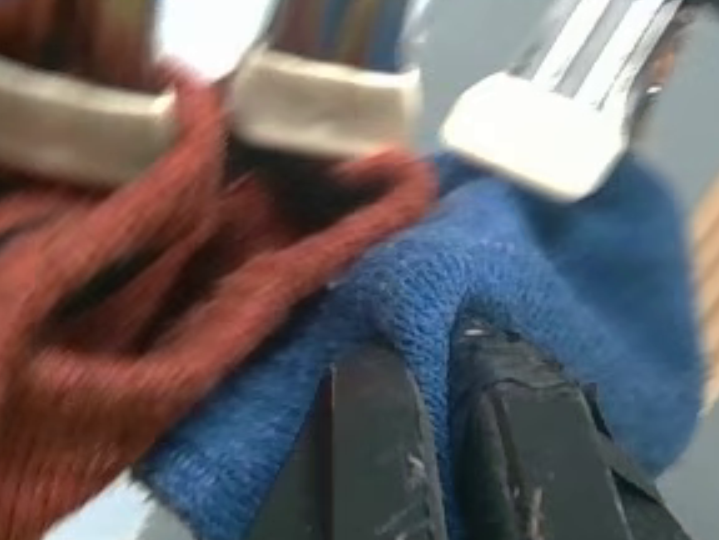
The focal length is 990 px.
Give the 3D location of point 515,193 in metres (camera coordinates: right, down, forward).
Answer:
(0.019, -0.009, 0.123)

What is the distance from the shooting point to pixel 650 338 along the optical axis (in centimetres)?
13.2

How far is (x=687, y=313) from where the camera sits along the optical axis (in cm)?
13.5

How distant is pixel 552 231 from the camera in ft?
0.409

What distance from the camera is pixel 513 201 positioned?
122mm

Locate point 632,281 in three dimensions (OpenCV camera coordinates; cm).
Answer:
(3.6, 0.2, 13.0)

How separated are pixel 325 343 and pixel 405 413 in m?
0.019

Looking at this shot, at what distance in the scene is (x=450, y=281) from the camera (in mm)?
95

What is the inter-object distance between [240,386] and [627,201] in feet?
0.205

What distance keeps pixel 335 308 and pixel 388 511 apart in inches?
1.22

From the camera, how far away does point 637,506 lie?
7.5cm

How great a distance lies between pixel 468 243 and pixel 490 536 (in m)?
0.037

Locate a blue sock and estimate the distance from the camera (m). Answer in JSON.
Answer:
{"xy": [552, 308], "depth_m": 0.109}

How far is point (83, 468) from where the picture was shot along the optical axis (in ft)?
0.289

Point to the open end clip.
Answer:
(567, 98)

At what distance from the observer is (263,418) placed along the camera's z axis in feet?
0.294
